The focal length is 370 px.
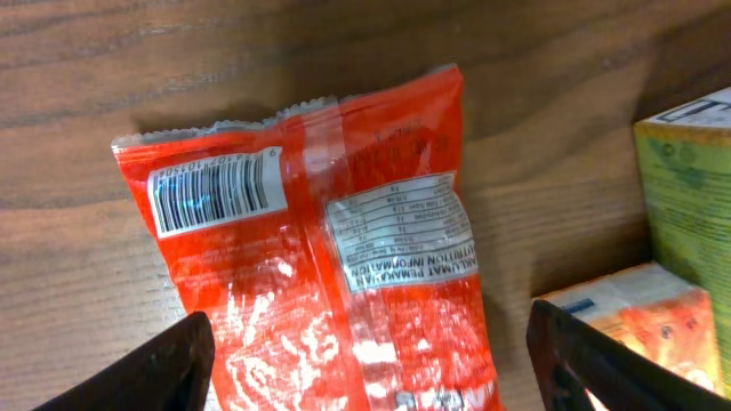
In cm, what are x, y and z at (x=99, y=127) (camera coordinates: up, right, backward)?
(2.6, -9.0, -12.5)

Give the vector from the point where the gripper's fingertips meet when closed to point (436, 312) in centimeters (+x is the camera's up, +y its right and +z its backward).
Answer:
(0.1, 2.4, -2.3)

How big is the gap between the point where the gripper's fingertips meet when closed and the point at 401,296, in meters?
0.03

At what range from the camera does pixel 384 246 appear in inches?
4.51

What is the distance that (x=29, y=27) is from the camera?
0.12 m

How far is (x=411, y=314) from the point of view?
0.386 feet

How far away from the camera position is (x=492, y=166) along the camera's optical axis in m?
0.14

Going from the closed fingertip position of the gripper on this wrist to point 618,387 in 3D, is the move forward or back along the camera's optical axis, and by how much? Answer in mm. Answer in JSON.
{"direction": "back", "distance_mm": 31}

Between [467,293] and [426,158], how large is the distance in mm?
45

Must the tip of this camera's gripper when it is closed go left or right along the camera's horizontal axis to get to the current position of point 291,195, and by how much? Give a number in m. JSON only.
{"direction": "left", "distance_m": 0.021}

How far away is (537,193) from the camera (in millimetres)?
143

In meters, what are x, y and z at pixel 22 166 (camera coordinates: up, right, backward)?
(0.013, -0.118, -0.127)

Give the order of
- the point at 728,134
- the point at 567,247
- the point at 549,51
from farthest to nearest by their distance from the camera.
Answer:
the point at 567,247, the point at 549,51, the point at 728,134

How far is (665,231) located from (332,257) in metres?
0.12

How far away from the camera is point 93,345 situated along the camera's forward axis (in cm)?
14.8

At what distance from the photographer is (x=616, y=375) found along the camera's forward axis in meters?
0.06

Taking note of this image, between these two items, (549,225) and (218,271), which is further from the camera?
(549,225)

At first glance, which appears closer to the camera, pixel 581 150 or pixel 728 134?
pixel 728 134

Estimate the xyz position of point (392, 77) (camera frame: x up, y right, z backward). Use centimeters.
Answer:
(4.4, 1.0, -12.7)

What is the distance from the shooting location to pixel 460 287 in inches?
4.60

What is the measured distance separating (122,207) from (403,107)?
0.348 feet

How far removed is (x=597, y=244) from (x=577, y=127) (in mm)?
50

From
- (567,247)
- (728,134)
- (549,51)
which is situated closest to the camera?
(728,134)

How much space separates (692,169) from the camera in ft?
0.39

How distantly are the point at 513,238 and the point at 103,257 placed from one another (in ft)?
0.52

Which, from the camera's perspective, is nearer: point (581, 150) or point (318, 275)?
point (318, 275)

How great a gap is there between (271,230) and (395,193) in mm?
40
